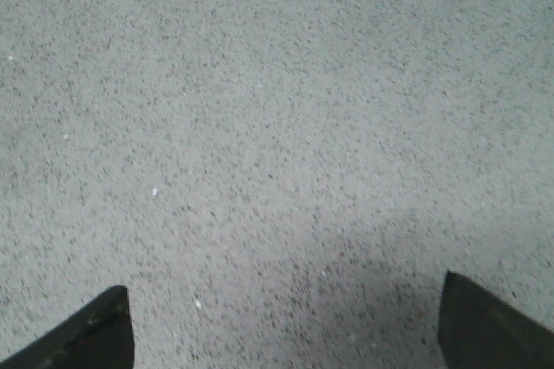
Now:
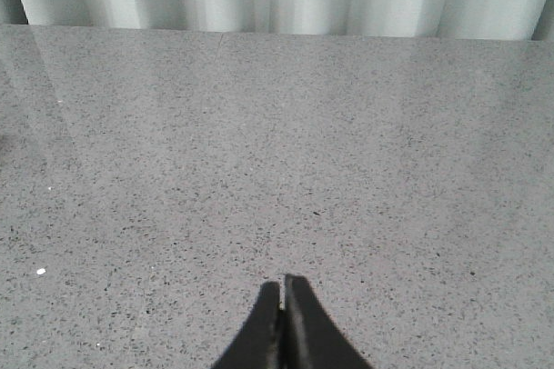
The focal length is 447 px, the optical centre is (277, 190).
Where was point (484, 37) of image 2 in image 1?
out of view
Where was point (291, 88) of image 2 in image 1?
[318, 10]
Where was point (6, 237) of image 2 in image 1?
out of view
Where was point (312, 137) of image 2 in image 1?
[351, 105]
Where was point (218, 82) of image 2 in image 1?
[217, 4]
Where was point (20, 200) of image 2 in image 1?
out of view
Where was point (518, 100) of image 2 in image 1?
out of view
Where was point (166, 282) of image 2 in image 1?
[195, 359]
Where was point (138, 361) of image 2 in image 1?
out of view
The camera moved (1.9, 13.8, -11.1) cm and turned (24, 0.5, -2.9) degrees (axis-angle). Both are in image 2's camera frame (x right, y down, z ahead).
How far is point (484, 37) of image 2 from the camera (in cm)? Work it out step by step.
Same point in image 1: out of view, so can't triangulate
Depth by eye ≈ 65.3 cm
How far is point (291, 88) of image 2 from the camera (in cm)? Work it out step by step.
Same point in image 1: (318, 10)
Lens distortion: small
Corrected for the turn = (318, 10) rotated by (-24, -0.5, 2.9) degrees = (315, 208)
Disparity in y = 208 - 88 = 120 px
Pixels from centre = 208 - 190 = 18 px
Depth = (focal length * move down - pixels from centre * move ahead) / disparity = (447 * 13.8 - 18 * (-11.1)) / 120 = (6168.6 - (-199.8)) / 120 = 6368.4 / 120 = 53.1 cm
